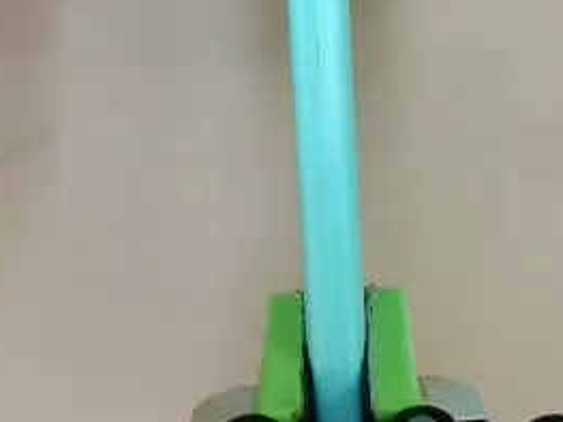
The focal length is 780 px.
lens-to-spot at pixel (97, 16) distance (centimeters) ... 40
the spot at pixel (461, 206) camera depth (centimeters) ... 40
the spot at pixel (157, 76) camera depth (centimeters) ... 40
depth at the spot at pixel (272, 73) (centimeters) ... 40
